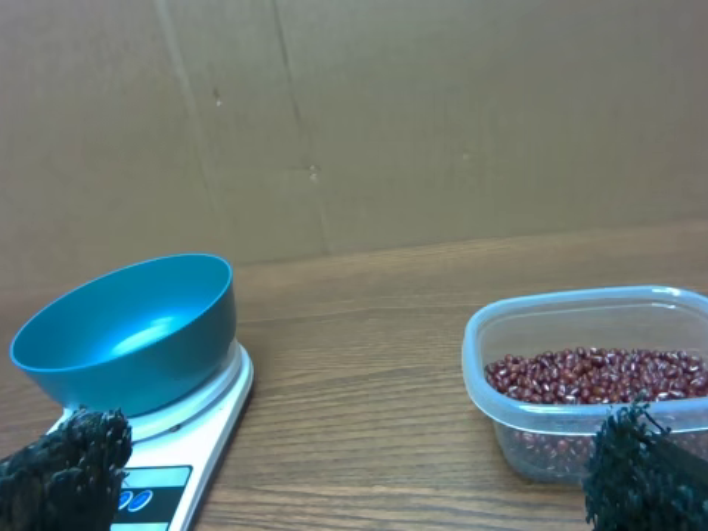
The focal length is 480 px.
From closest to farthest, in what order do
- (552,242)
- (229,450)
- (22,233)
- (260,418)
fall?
(229,450) < (260,418) < (552,242) < (22,233)

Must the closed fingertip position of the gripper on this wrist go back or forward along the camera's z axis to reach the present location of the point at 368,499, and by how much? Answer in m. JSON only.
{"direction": "forward", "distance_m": 0.203}

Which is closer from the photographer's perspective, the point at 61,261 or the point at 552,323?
the point at 552,323

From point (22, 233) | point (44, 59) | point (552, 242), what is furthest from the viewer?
point (22, 233)

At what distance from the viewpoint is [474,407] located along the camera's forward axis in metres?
0.350

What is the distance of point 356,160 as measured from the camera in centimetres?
59.6

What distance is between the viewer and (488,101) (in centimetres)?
54.1

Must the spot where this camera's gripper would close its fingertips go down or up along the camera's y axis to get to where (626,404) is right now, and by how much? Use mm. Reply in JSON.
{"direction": "down", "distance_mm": 37}

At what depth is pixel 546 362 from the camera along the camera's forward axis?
0.321m

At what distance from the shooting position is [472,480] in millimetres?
295

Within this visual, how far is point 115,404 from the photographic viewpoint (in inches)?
13.05

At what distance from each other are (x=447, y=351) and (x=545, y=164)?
283 mm

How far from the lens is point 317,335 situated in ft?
1.577

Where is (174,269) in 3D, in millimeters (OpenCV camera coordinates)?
(-168, 3, 453)

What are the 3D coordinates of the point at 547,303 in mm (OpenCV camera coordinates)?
(135, 26, 328)

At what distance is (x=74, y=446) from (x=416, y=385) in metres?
0.327

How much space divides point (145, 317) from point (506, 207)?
1.401 feet

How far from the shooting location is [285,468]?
33.4cm

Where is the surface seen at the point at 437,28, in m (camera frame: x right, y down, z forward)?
(0.092, -0.259, 0.519)

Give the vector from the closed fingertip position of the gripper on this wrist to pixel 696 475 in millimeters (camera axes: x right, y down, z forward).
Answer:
(49, -3, -26)

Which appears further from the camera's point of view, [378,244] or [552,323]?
[378,244]

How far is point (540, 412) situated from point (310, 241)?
1.489 feet

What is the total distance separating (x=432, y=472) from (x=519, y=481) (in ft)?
0.175

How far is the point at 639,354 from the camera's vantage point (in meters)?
0.311

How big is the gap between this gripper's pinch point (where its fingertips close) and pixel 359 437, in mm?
267

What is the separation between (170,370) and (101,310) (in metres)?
0.148

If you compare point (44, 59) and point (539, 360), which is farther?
point (44, 59)
